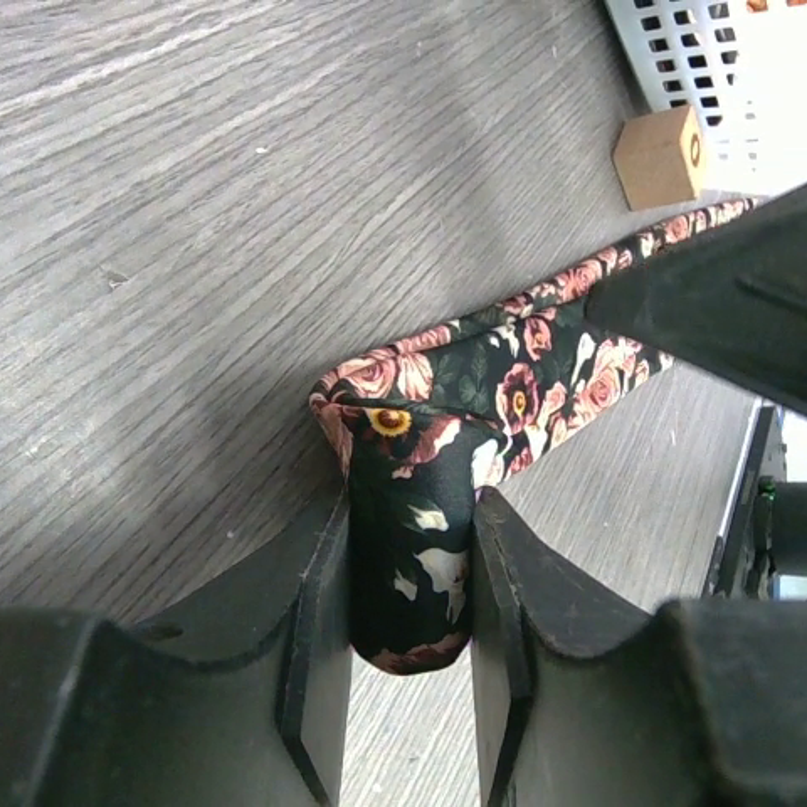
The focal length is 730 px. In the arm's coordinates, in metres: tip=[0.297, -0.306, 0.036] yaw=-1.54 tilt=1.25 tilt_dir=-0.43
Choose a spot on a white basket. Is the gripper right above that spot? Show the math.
White basket: at (680, 34)
Where the gripper would land: (327, 495)
Offset right in the image ≈ 0.156 m
Offset up in the image ≈ 0.184 m
Image right, in the arm's axes = (cos(yaw), sin(yaw)) = (cos(-1.54), sin(-1.54)) = (0.031, -1.000)
Image up, in the arm's axes = (-sin(yaw), cos(yaw)) = (1.000, 0.031)
Move = offset right · image right + offset up · image up = 0.156 · (0.031, -1.000) + 0.184 · (1.000, 0.031) = (0.189, -0.150) m
New position = tip + move = (0.297, -0.306) + (0.189, -0.150) = (0.486, -0.456) m
Length of the move = √(0.189² + (-0.150)²) = 0.241 m
Lined up (within 0.02 m)? 0.241 ≥ 0.02, so no
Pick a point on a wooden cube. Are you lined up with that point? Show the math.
Wooden cube: at (659, 155)
Where the gripper would land: (327, 495)
Offset right in the image ≈ 0.169 m
Offset up in the image ≈ 0.143 m
Image right, in the arm's axes = (cos(yaw), sin(yaw)) = (cos(-1.54), sin(-1.54)) = (0.031, -1.000)
Image up, in the arm's axes = (-sin(yaw), cos(yaw)) = (1.000, 0.031)
Move = offset right · image right + offset up · image up = 0.169 · (0.031, -1.000) + 0.143 · (1.000, 0.031) = (0.148, -0.165) m
New position = tip + move = (0.297, -0.306) + (0.148, -0.165) = (0.445, -0.471) m
Length of the move = √(0.148² + (-0.165)²) = 0.222 m
Lined up (within 0.02 m)? 0.222 ≥ 0.02, so no
